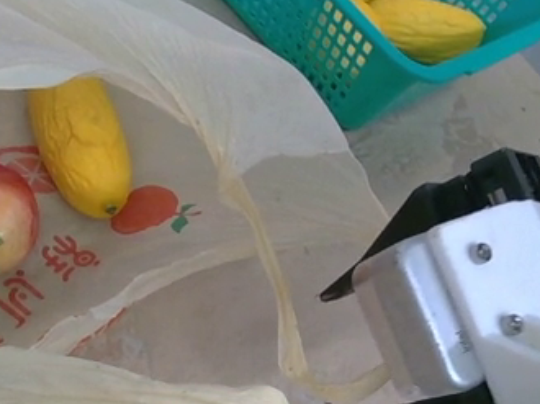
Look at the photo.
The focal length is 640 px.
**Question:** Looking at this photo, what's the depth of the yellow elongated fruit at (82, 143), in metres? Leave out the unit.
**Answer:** 0.366

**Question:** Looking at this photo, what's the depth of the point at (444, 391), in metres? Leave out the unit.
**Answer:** 0.160

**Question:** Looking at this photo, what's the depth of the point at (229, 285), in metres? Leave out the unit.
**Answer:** 0.399

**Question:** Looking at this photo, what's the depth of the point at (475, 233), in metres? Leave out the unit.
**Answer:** 0.168

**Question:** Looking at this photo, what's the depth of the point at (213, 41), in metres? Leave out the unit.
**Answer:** 0.292

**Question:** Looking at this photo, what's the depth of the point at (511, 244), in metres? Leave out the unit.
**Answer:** 0.171

